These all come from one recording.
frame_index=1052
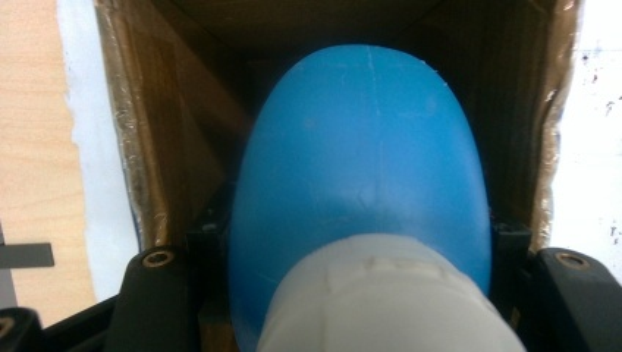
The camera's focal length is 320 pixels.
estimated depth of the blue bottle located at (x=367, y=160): 6 cm
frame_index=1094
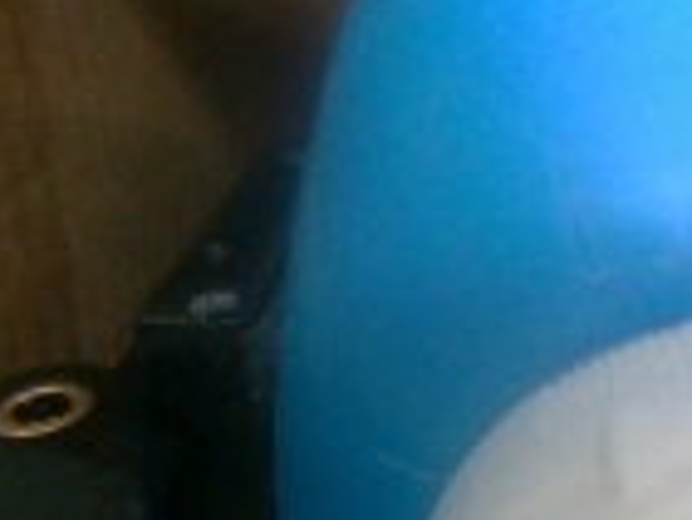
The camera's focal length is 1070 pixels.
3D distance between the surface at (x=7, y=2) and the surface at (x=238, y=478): 4 cm
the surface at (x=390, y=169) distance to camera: 7 cm
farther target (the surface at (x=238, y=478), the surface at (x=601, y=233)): The surface at (x=238, y=478)
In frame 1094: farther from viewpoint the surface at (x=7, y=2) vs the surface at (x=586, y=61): The surface at (x=7, y=2)
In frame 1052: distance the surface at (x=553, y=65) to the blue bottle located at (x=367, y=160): 5 cm
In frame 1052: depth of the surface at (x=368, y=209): 6 cm
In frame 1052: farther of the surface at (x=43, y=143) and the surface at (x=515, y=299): The surface at (x=43, y=143)
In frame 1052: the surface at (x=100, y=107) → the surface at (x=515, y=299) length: 27 cm
